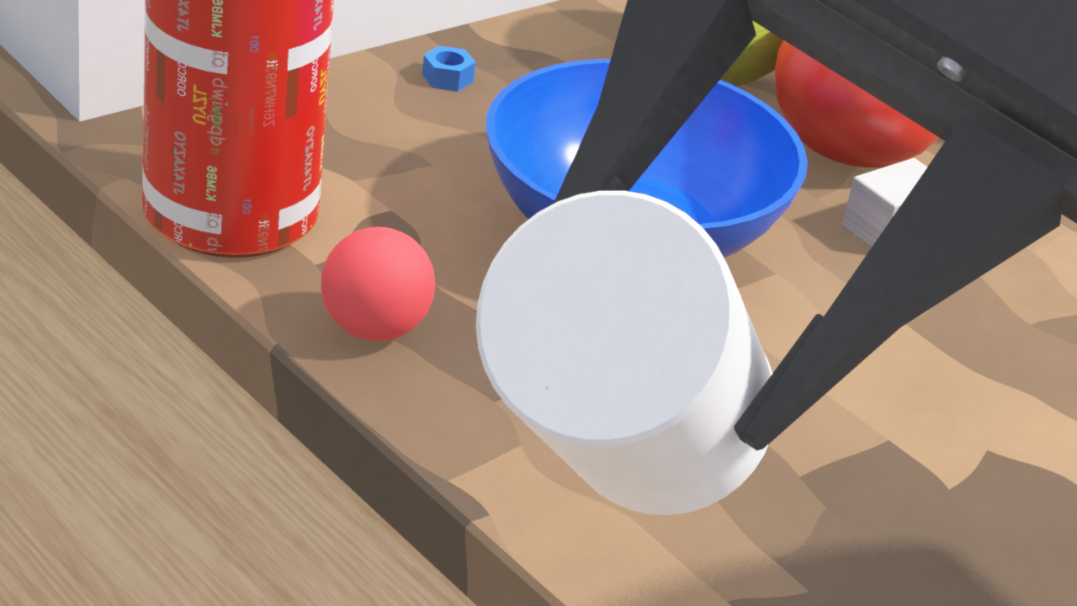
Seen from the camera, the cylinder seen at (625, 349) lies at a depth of 33 cm.
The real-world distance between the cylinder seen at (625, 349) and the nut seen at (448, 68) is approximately 57 cm.
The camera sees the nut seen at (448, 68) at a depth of 88 cm.
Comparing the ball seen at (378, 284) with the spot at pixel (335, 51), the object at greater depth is the spot at pixel (335, 51).
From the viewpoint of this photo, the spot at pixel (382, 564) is 176 cm away.
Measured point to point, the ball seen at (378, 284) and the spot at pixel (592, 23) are 28 cm apart.
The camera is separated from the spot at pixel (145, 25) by 73 cm.
